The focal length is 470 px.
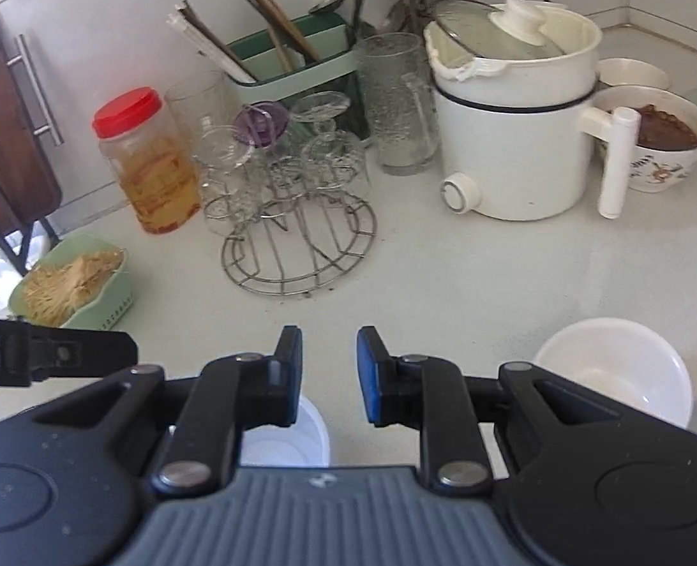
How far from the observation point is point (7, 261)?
503 millimetres

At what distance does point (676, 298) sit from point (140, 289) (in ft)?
1.807

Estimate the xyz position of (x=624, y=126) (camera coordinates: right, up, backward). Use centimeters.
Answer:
(23.5, 12.3, -33.2)

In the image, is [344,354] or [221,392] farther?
[344,354]

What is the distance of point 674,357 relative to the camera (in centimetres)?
26.9

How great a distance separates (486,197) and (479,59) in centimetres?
14.7

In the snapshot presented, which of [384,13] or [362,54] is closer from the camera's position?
[362,54]

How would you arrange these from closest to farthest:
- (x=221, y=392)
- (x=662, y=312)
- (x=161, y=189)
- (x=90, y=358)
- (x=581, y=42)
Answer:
1. (x=221, y=392)
2. (x=90, y=358)
3. (x=662, y=312)
4. (x=581, y=42)
5. (x=161, y=189)

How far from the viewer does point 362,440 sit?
336mm

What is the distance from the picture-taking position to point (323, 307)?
17.11 inches

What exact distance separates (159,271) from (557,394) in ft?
1.667

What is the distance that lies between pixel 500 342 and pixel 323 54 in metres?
0.402

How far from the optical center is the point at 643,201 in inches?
17.16

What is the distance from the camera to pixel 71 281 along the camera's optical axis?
40.5 cm

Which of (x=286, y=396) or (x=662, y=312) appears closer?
(x=286, y=396)

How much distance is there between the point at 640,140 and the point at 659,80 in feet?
0.561

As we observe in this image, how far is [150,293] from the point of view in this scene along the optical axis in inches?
19.44

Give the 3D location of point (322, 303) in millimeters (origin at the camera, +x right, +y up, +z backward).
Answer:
(-24, -19, -438)

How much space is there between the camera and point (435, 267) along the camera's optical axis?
0.441 meters

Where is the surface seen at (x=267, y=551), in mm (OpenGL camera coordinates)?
(-8, -30, -46)

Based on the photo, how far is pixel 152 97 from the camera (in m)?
0.494

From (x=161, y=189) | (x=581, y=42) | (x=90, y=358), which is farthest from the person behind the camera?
(x=161, y=189)

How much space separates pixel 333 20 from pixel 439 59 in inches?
8.80
